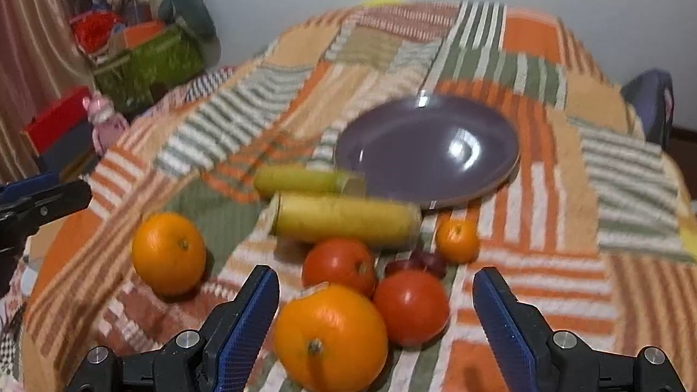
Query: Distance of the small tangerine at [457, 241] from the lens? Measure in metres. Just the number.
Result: 0.234
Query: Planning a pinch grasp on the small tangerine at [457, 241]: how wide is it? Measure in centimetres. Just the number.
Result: 3.3
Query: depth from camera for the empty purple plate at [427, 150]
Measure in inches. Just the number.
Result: 14.0
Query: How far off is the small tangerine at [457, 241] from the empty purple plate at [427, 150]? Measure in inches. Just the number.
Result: 5.7
